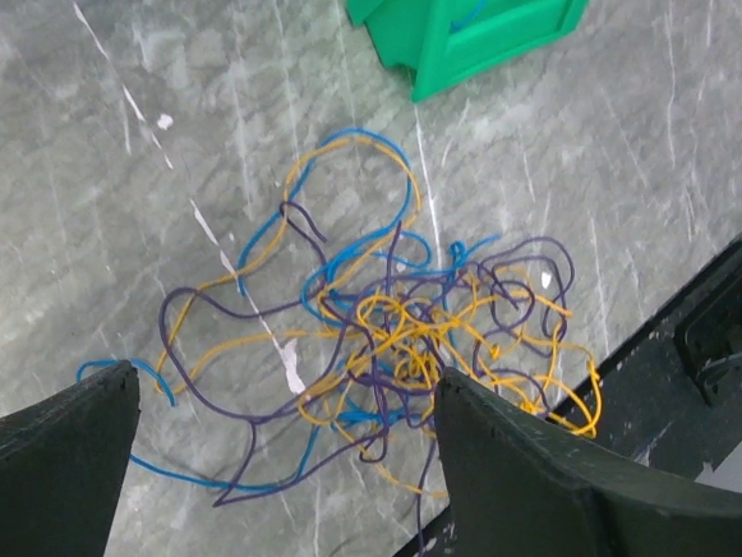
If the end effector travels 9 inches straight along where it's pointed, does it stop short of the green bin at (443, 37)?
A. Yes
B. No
B.
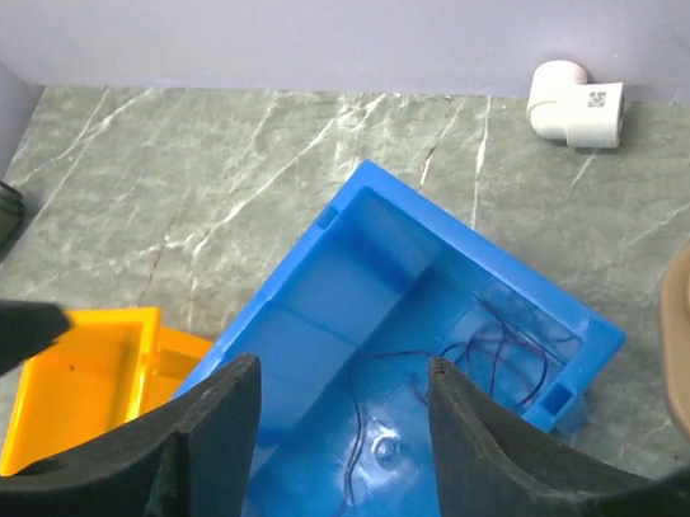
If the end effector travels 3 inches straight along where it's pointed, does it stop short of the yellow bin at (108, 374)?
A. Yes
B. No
A.
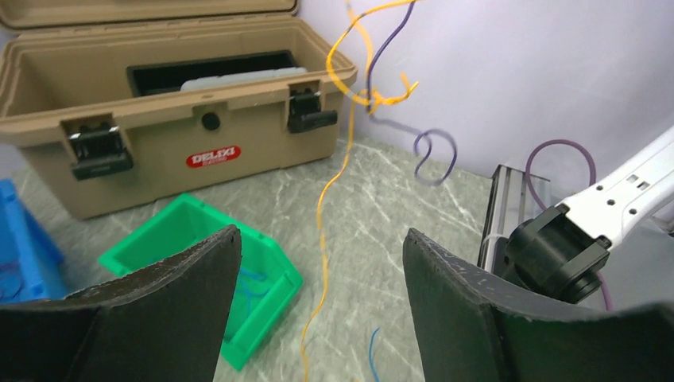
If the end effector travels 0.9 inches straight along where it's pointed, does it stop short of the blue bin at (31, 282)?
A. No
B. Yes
B.
